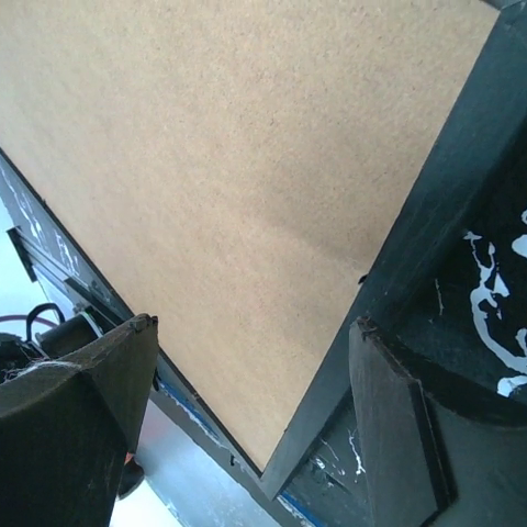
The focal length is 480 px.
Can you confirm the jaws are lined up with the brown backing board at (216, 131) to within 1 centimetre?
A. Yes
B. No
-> B. No
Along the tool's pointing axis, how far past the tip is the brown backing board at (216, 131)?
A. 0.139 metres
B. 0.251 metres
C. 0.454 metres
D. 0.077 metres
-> D. 0.077 metres
